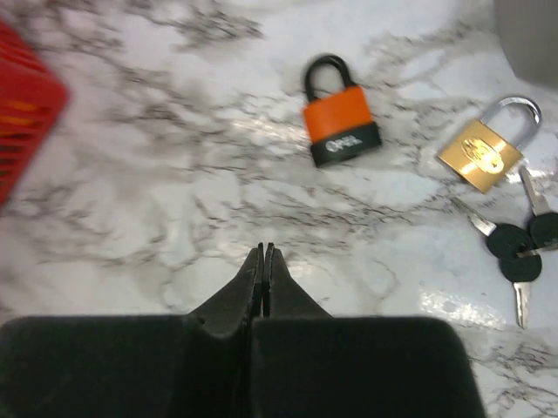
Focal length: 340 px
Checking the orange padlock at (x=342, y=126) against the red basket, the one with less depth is the orange padlock.
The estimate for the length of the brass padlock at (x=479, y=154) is 5.9 cm.
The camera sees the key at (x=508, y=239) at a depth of 21.0 cm.
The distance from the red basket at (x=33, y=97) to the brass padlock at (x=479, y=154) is 32.3 cm.
